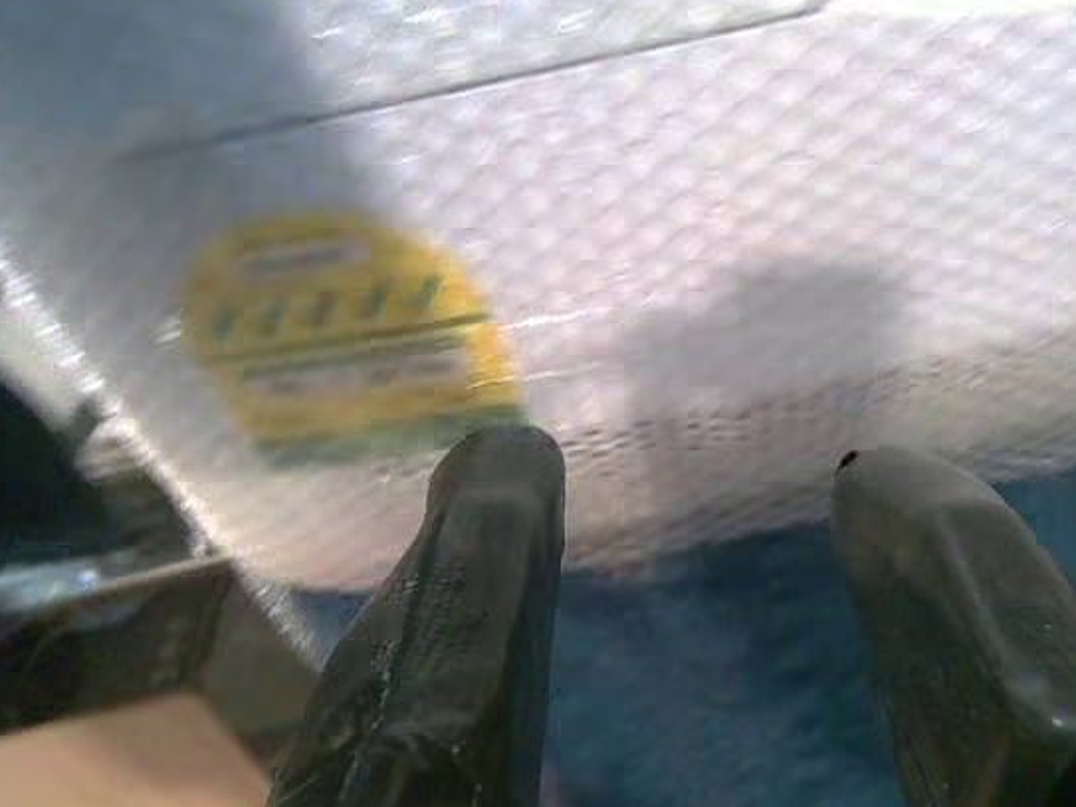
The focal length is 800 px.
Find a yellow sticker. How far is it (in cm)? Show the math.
Location: (347, 328)
Opposite edges: (184, 350), (491, 315)
Span in the image = sqrt((491 - 184)**2 + (350 - 315)**2) = 309 px
Actual span ~ 8.0 cm
Distance from the camera = focal length * actual span / span in the image = 800 * 8.0 / 309 = 20.7 cm
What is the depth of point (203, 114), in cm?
16.9
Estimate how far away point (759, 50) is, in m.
0.175
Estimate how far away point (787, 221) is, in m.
0.200
